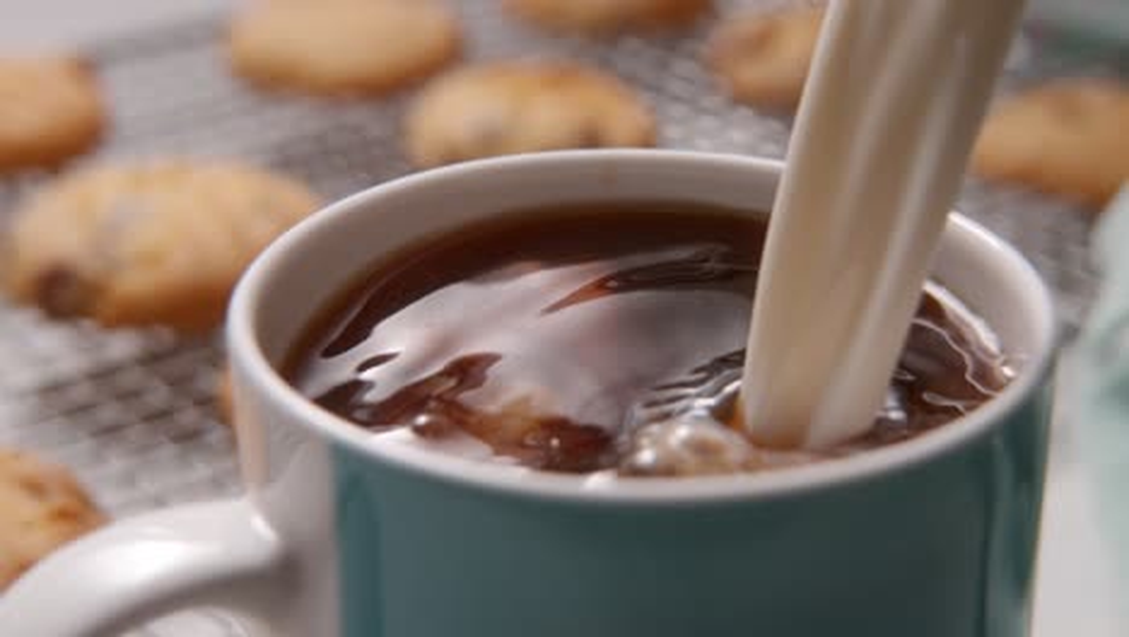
Q1. Checking: how far is the dark coffee from my camera right now? Use mm.
A1. 297

Q2. Tell me the distance between the camera and the spot at x=616, y=459. Use mm.
A2. 275

Q3. Find the depth of the white mug rim. Use mm.
A3. 256

Q4. If you stretched a string from the mug interior seen at x=599, y=179 straight to the white mug rim seen at x=582, y=483, how long would it be? Use mm.
A4. 69

Q5. Need the farther of the mug interior and the baked cookie seen at x=524, y=112 from the camera.
A5. baked cookie

Q6. Say the depth of the spot at x=138, y=324. Use mm.
A6. 522

Q7. How do the spot at x=515, y=208 and the spot at x=763, y=503 compare, which is closer to the camera?
A7. spot at x=763, y=503

